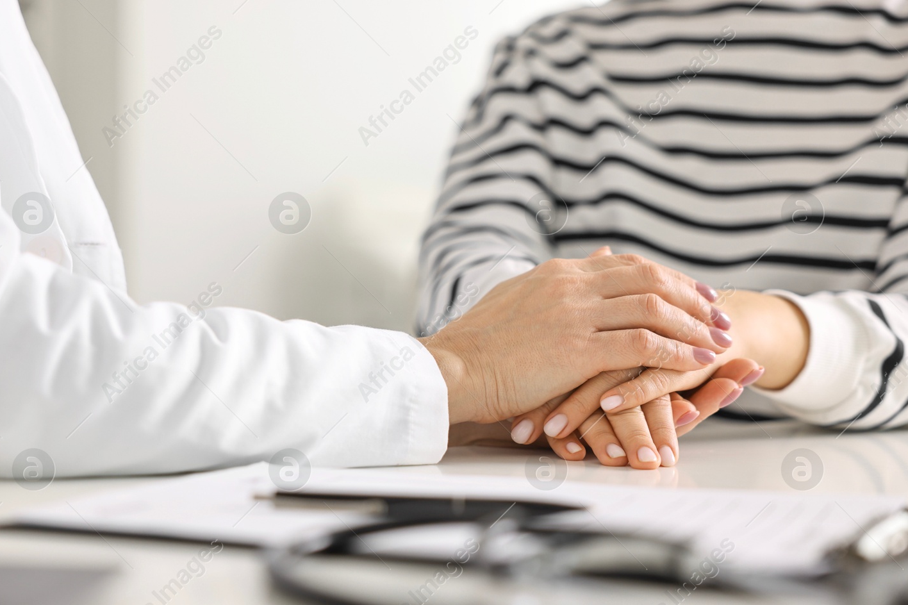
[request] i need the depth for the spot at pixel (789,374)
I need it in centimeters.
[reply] 58.3 cm
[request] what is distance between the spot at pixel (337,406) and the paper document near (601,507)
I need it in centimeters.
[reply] 12.2 cm
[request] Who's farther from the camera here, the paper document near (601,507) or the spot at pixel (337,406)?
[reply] the spot at pixel (337,406)
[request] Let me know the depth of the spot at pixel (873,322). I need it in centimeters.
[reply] 59.1 cm
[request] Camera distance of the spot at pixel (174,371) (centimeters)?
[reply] 43.4 cm
